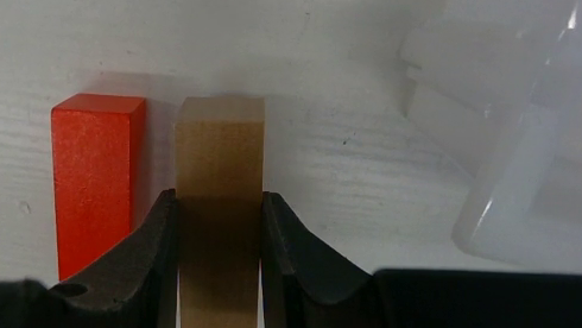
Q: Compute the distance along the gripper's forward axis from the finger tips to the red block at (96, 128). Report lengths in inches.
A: about 0.4 in
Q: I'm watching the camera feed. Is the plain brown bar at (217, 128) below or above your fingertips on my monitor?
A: above
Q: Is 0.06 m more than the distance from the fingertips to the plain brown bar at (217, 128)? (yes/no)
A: yes
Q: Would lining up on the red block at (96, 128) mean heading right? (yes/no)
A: no
